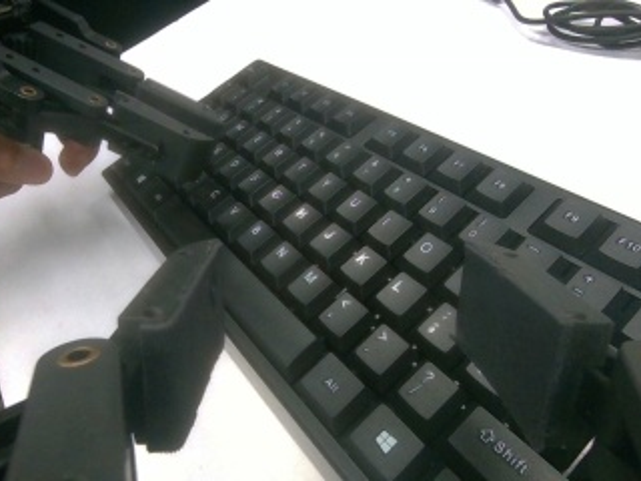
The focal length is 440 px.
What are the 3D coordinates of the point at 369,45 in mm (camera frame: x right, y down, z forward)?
(34, -136, 304)

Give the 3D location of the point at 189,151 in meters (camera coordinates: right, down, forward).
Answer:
(-0.056, -0.038, 0.183)

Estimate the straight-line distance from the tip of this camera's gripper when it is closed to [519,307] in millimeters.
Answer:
47

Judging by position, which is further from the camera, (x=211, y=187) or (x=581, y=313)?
(x=211, y=187)

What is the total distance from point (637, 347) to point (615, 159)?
0.16m

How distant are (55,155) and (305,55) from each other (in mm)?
199

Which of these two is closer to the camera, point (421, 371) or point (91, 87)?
point (421, 371)

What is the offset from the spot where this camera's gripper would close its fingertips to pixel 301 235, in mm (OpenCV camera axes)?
(-12, -9, 68)

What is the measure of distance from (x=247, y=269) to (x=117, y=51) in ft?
0.42

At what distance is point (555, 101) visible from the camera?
0.23 meters

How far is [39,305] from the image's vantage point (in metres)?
0.22

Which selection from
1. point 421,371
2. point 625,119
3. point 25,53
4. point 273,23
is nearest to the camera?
point 421,371

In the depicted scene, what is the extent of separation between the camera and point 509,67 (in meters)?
0.25

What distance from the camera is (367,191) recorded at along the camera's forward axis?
0.19 m

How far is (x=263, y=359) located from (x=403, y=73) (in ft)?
0.66

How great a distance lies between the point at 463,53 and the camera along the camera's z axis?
271 millimetres

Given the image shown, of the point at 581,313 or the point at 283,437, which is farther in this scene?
the point at 283,437

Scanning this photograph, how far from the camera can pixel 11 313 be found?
0.22 metres

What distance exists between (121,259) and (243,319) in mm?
101

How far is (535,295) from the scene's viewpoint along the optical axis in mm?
76

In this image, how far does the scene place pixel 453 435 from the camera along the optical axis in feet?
0.40

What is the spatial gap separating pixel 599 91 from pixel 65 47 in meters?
0.26

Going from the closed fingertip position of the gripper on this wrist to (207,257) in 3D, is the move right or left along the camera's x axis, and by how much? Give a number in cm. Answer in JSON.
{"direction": "left", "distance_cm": 2.7}

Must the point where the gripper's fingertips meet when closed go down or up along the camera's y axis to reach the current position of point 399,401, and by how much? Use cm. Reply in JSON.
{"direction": "down", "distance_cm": 4.2}

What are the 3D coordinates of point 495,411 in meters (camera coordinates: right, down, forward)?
(0.050, 0.049, 0.126)

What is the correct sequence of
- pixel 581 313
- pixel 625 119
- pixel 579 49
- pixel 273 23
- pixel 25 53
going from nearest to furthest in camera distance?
pixel 581 313 → pixel 25 53 → pixel 625 119 → pixel 579 49 → pixel 273 23

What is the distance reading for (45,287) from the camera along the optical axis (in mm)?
229
